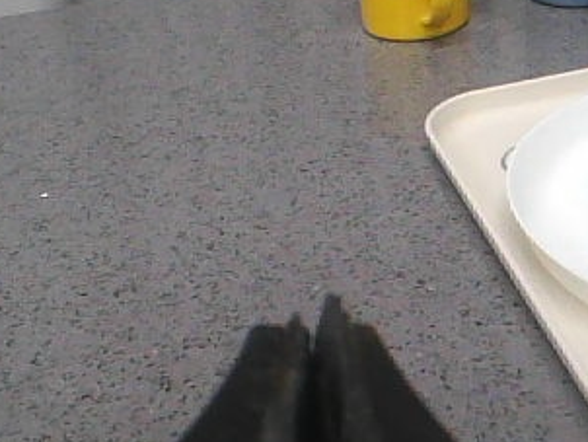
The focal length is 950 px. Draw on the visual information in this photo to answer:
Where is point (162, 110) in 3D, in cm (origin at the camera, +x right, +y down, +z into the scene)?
(-7.4, -6.3, 54.0)

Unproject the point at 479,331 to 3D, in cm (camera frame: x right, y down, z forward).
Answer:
(6.7, 4.0, 34.3)

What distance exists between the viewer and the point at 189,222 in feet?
1.418

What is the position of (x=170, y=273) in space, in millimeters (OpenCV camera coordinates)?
(-51, 22, 400)

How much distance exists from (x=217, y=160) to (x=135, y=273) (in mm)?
96

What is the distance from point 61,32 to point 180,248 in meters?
0.318

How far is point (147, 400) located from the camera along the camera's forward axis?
337mm

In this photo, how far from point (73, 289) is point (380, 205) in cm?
13.7

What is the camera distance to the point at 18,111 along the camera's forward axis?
0.564 m

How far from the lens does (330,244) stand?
403 mm

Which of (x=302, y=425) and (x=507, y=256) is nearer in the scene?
(x=302, y=425)

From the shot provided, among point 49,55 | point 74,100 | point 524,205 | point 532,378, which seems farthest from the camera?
point 49,55

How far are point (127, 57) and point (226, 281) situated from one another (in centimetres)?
27.5

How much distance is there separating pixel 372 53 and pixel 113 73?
0.531 ft

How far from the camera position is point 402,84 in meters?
0.526

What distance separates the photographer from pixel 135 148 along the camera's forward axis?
0.502 meters

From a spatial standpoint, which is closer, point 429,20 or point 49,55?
point 429,20

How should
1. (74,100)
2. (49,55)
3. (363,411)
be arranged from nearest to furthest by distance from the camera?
(363,411), (74,100), (49,55)

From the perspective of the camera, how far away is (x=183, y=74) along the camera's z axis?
0.580 m

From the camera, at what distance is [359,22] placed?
2.015 feet

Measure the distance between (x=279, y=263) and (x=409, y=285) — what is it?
0.187ft

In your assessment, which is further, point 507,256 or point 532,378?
point 507,256

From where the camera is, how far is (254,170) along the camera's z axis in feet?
1.525
